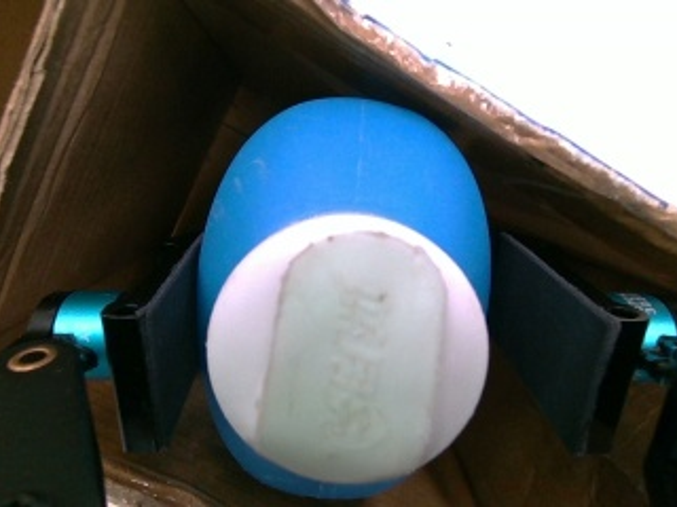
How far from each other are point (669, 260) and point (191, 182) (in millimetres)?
198

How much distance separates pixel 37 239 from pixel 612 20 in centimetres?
26.3

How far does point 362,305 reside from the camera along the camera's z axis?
0.06 meters

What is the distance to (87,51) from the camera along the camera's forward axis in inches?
3.28

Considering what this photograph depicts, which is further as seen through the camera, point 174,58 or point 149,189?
point 149,189

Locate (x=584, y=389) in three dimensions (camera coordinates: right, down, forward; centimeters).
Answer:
(4.1, 2.3, 7.8)

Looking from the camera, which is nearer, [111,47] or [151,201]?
[111,47]

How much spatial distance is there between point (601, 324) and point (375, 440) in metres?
0.04

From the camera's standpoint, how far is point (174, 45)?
12.4 cm

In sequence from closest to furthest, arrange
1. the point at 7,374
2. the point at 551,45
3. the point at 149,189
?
1. the point at 7,374
2. the point at 149,189
3. the point at 551,45

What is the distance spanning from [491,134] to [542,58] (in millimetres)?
187

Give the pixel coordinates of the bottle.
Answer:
[350,159]

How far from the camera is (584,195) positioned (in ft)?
0.27

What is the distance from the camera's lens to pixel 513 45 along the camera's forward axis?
0.756 ft

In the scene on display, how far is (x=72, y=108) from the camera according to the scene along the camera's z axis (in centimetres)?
8.7

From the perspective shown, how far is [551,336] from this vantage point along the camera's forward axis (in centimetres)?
8.7

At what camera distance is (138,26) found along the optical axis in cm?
9.8

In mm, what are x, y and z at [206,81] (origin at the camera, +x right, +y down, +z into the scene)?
(-50, -65, 171)
